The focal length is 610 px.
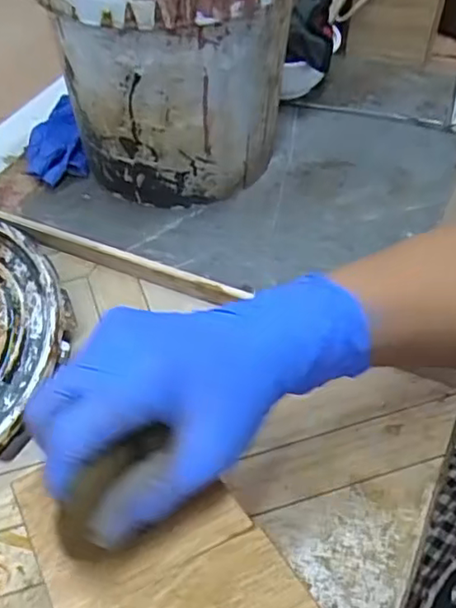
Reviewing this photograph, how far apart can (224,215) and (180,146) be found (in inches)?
2.90

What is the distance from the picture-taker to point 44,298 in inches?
17.70

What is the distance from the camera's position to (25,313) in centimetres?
44.9

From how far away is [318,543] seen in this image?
0.351 meters

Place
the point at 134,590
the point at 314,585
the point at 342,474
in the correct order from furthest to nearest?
the point at 342,474
the point at 314,585
the point at 134,590

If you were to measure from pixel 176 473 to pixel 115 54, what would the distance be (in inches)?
13.10

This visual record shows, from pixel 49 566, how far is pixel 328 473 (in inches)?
7.86

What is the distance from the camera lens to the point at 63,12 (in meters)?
0.438

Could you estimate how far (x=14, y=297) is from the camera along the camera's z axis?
1.514 feet

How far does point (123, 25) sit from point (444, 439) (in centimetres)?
34.7

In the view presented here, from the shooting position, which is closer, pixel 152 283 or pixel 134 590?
pixel 134 590

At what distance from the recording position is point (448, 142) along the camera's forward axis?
0.625 m

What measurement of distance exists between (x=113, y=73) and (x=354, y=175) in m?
0.239

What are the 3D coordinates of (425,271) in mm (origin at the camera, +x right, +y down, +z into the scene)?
(98, -15, 318)

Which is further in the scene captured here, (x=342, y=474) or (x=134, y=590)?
(x=342, y=474)

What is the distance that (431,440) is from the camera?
0.403 meters

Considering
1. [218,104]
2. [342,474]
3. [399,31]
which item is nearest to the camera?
[342,474]

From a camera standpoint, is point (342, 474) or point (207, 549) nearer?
point (207, 549)

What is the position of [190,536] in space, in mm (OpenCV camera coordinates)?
(-16, 97, 245)

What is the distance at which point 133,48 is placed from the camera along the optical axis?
17.41 inches

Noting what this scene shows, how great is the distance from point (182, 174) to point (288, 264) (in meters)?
0.117

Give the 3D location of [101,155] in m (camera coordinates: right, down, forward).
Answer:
(-0.110, -0.125, 0.536)

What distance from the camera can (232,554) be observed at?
23.5cm
